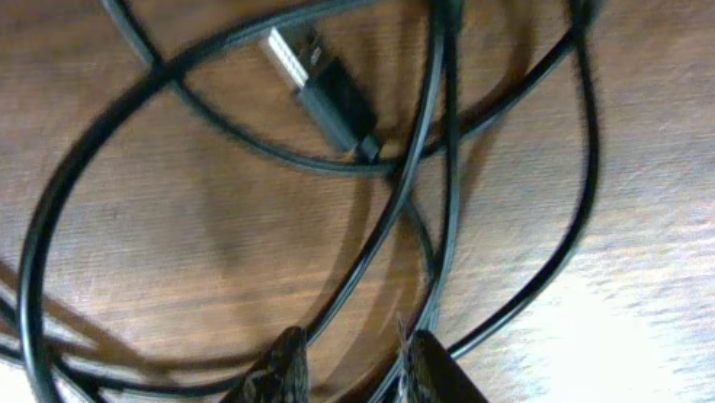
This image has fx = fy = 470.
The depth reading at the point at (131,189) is 11.0 centimetres.
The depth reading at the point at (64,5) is 9.7 centimetres.
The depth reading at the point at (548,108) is 11.2 centimetres.
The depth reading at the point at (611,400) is 14.1 centimetres.
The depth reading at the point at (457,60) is 10.7 centimetres.
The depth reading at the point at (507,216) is 12.0 centimetres.
